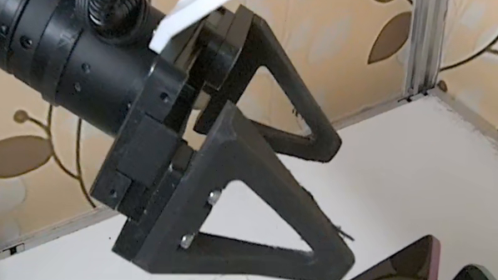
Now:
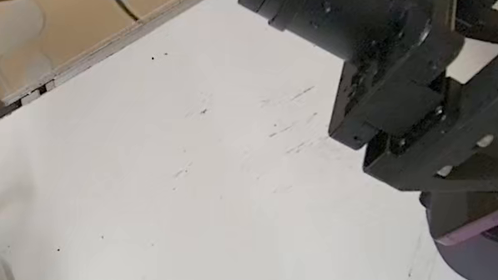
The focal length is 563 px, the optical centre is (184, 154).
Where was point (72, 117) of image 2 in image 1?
[37, 275]
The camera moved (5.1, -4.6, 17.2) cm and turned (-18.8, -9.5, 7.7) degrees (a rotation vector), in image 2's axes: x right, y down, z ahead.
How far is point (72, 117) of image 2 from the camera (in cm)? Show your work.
In image 1: (37, 275)
Lens distortion: small, but non-square pixels can throw off triangulation
Depth by eye ~ 51.6 cm
